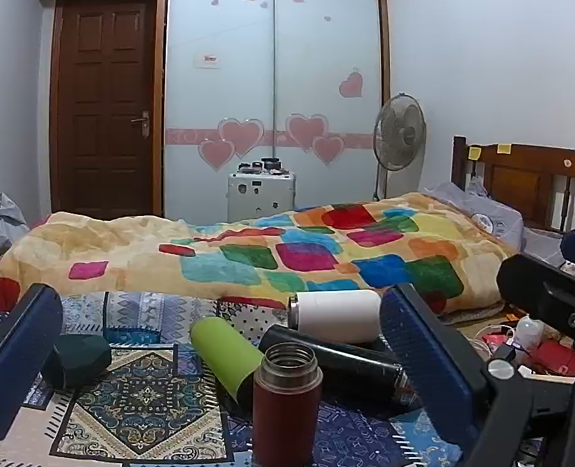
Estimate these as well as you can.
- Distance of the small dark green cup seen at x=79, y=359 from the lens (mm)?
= 400
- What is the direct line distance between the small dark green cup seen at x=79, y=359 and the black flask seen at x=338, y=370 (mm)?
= 310
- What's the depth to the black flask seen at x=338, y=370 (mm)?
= 440
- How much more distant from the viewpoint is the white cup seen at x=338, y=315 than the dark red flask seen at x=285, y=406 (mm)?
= 248
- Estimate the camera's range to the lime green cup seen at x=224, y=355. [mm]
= 446
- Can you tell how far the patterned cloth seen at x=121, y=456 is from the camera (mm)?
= 316
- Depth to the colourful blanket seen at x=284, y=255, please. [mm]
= 1044
